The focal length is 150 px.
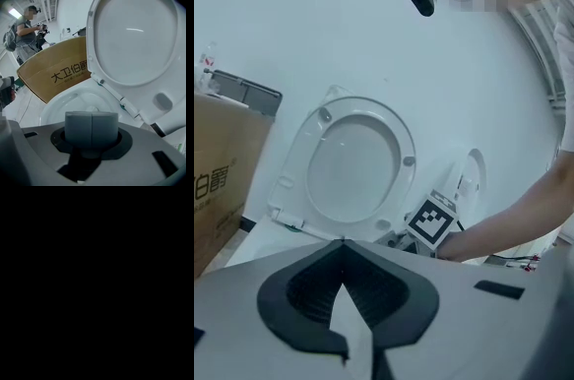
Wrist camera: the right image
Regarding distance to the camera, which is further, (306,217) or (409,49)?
(409,49)

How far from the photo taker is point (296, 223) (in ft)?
1.157

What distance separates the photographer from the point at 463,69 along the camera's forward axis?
753mm

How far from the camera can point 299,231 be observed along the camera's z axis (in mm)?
375

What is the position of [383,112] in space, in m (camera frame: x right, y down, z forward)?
(0.007, -0.210, 0.380)

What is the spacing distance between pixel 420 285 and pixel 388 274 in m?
0.016

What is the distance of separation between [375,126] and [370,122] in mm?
18

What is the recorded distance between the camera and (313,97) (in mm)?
511

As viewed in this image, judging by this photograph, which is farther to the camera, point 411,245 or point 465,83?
point 465,83

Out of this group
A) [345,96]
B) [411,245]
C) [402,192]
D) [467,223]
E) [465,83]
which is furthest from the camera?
[467,223]

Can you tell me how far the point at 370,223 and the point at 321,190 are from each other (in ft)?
0.569

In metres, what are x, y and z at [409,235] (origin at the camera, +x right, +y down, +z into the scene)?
(0.045, 0.078, 0.270)

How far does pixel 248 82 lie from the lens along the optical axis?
0.925ft

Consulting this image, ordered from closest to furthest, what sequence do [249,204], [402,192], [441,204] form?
1. [441,204]
2. [402,192]
3. [249,204]

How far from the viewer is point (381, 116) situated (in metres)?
0.379

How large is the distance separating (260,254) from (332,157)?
0.968ft

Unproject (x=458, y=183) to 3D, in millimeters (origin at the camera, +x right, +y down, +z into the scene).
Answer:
(415, -27, 839)

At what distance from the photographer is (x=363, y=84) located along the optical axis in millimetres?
575

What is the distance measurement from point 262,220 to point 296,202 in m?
0.113

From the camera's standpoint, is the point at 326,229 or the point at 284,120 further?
the point at 284,120

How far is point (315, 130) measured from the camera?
0.317m

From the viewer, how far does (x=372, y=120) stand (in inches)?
14.74

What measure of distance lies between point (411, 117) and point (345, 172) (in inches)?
20.64
